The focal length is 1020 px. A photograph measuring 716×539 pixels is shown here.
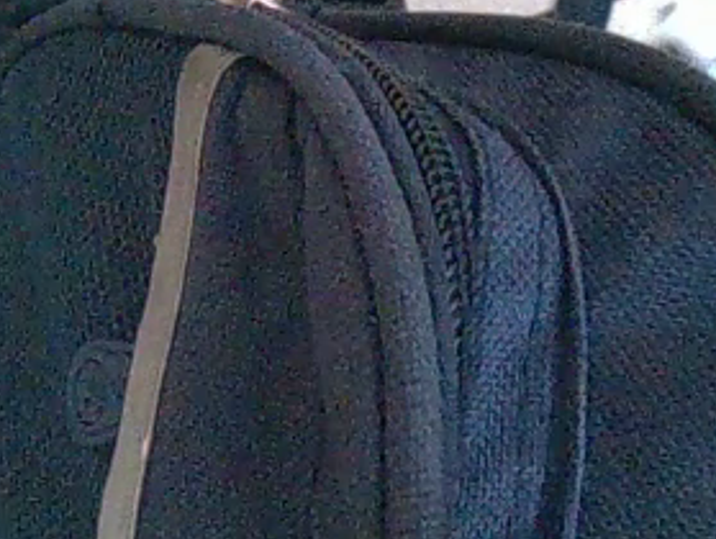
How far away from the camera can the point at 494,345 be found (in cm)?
11.6

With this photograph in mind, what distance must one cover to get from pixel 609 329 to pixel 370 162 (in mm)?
49

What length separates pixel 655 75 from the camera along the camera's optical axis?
0.14 metres

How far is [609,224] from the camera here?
5.18 inches

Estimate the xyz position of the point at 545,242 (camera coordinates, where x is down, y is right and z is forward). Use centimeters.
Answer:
(-0.3, 2.3, 12.4)

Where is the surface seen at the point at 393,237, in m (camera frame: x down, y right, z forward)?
(-0.003, 0.003, 0.092)

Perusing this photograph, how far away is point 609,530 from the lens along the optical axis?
123 millimetres

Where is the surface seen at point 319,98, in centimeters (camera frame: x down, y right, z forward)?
(-1.7, -0.4, 10.1)

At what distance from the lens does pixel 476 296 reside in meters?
0.11

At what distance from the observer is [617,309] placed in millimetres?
130

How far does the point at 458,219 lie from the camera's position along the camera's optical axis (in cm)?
10.9

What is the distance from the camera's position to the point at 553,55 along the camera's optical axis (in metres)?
0.15

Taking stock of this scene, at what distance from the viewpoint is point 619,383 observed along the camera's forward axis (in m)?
0.13
